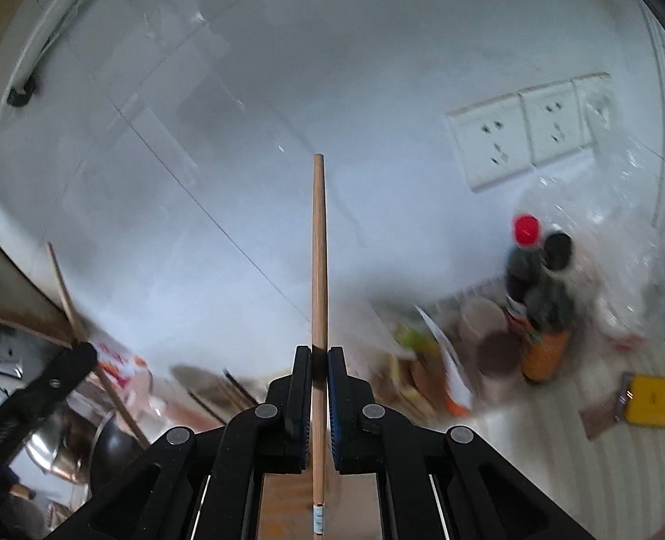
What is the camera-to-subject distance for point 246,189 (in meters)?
0.29

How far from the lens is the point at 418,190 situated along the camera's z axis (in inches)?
11.81

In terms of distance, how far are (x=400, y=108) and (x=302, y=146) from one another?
4.16 inches

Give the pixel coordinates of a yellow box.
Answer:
(657,400)

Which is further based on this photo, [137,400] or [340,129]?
[137,400]

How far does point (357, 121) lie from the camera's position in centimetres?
25.1

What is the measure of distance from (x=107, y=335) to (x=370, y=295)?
0.57m

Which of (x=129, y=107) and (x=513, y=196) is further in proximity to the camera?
(x=513, y=196)

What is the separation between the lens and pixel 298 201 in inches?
12.12

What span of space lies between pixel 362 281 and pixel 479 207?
183 mm

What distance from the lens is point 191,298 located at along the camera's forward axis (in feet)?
1.32

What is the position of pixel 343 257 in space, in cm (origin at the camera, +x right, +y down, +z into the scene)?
(1.4, -1.5, 36.0)

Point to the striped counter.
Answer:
(645, 467)

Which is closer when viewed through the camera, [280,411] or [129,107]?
[280,411]

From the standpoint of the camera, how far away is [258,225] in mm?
325

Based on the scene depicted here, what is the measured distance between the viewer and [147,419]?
0.34 m

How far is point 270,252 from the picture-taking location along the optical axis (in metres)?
0.35

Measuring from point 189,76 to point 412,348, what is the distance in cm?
39.2

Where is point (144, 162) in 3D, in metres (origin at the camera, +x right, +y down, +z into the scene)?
(-0.213, -0.127, 0.259)
